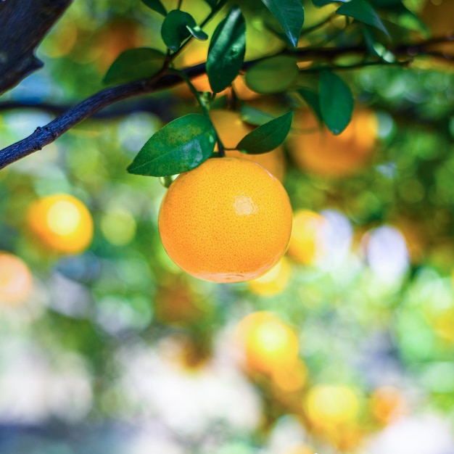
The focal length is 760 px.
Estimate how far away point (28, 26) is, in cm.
41.0
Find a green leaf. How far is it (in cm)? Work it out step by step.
Location: (176, 147)
Edges: (130, 172), (212, 127)
Size in pixels = √((212 − 130)² + (172 − 127)²) = 94 px
Physical size ≈ 5.1 cm
Depth = focal length × physical size ÷ size in pixels = 760 × 5.1 ÷ 94 = 41.2 cm
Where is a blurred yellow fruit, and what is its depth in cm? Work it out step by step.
Location: (331, 146)
Edges: (289, 149), (376, 139)
Size in pixels = √((376 − 289)² + (149 − 139)²) = 88 px
Physical size ≈ 7.9 cm
Depth = focal length × physical size ÷ size in pixels = 760 × 7.9 ÷ 88 = 68.2 cm
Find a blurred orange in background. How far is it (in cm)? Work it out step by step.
Location: (61, 223)
Edges: (30, 206), (91, 241)
Size in pixels = √((91 − 30)² + (241 − 206)²) = 70 px
Physical size ≈ 7.1 cm
Depth = focal length × physical size ÷ size in pixels = 760 × 7.1 ÷ 70 = 77.1 cm
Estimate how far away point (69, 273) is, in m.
1.010
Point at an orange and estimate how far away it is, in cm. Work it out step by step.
Location: (226, 220)
Edges: (159, 227), (290, 214)
Size in pixels = √((290 − 159)² + (227 − 214)²) = 132 px
Physical size ≈ 7.3 cm
Depth = focal length × physical size ÷ size in pixels = 760 × 7.3 ÷ 132 = 42.0 cm
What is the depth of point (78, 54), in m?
0.903
